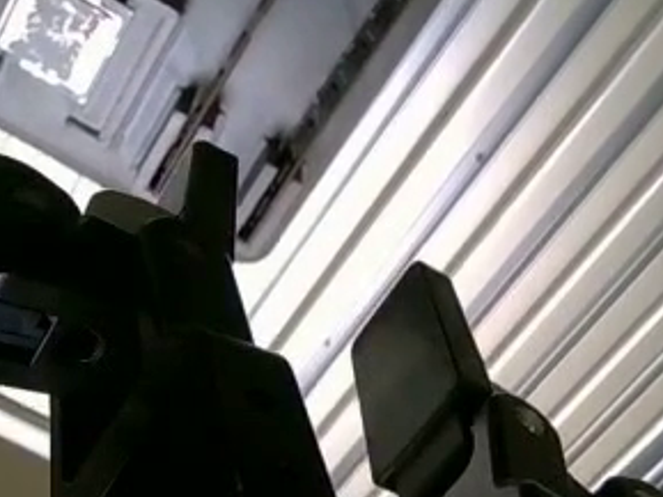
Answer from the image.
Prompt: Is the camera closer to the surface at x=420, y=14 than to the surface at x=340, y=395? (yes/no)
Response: Yes

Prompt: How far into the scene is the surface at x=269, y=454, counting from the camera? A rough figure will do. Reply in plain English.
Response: 8 centimeters.

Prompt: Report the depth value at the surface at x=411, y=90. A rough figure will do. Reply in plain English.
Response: 33 centimeters, roughly.

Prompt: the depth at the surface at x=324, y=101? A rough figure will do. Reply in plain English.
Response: It's about 32 centimeters away.

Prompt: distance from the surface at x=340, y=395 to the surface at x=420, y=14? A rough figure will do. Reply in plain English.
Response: It comes to 16 centimeters.

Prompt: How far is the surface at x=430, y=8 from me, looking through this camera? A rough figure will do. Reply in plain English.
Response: 31 centimeters from the camera.

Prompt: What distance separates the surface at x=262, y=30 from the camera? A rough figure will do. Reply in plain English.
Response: That's 31 centimeters.

